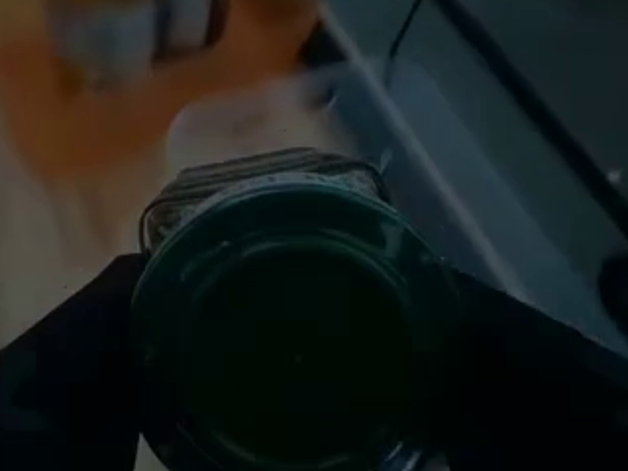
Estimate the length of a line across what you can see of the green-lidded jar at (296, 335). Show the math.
Actual size ≈ 4.0 cm
Edge pixels: (134, 335), (450, 335)
Apparent size = 450 - 134 = 316 px
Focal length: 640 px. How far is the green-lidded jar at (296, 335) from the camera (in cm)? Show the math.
Distance = focal length · actual size / apparent size = 640 · 4.0 / 316 = 8.1 cm
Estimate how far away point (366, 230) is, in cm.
8.0
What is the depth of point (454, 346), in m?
0.084
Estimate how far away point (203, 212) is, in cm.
8.1
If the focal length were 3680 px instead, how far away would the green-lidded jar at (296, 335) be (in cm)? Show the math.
Distance = focal length · actual size / apparent size = 3680 · 4.0 / 316 = 46.6 cm
